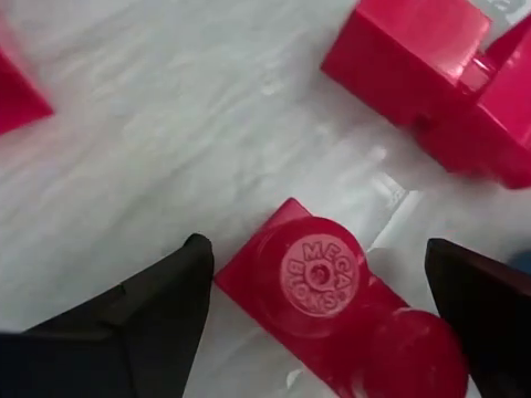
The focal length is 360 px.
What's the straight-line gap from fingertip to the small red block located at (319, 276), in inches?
1.0 in.
